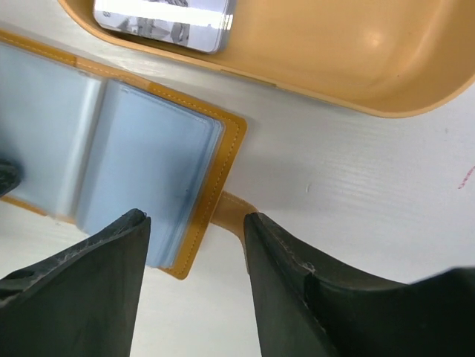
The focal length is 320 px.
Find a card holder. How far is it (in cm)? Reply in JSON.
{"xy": [116, 145], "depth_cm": 18.2}
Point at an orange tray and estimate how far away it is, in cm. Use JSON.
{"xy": [383, 57], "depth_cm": 16.8}
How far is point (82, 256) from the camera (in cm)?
8.6
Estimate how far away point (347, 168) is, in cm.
19.3
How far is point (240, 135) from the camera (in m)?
0.188
